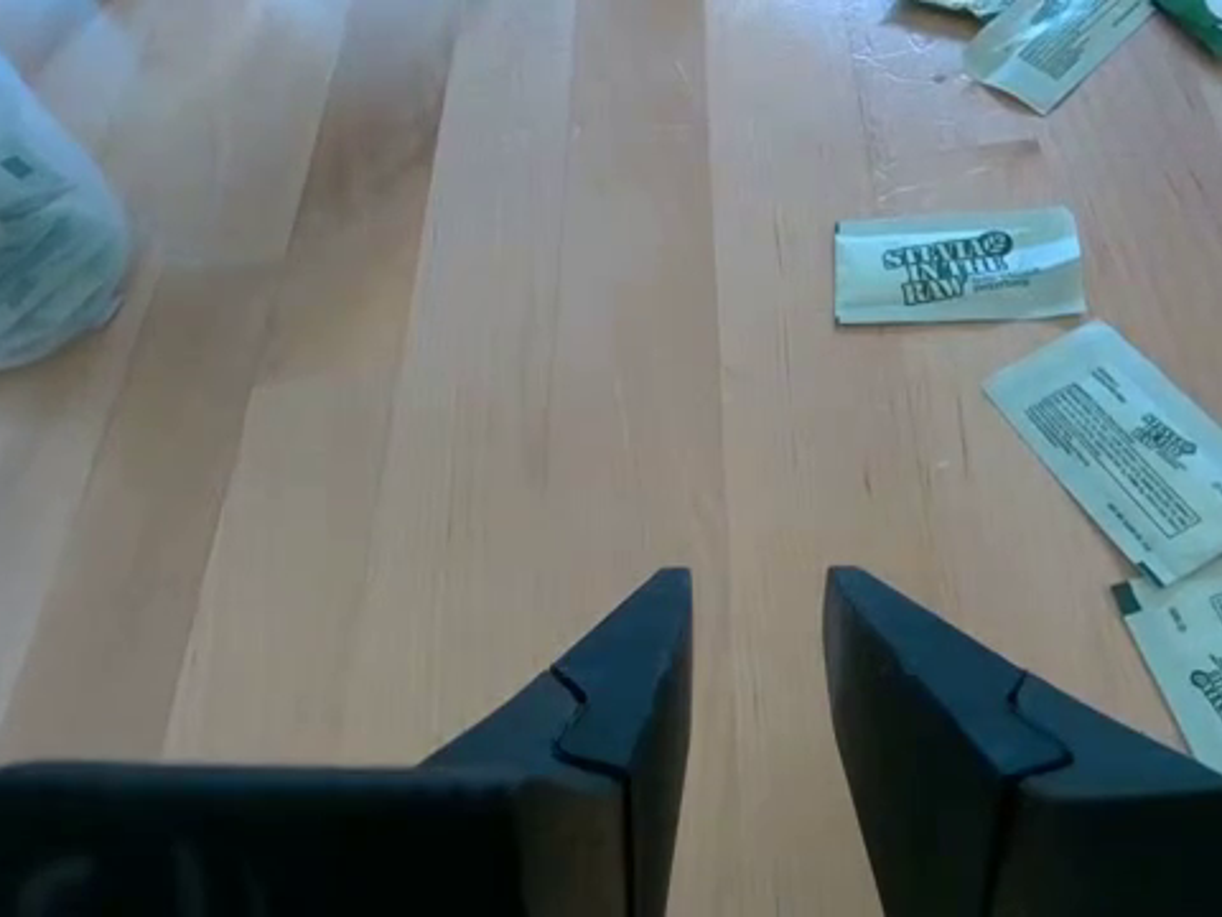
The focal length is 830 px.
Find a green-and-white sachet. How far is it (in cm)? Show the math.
Location: (948, 266)
Opposite edges: (836, 275), (1077, 260)
Size in pixels = sqrt((1077 - 836)**2 + (275 - 260)**2) = 241 px
Actual size ~ 6.2 cm
Distance = focal length * actual size / size in pixels = 830 * 6.2 / 241 = 21.4 cm
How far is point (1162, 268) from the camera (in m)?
0.209
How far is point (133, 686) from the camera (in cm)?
20.6
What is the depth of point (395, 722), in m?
0.191
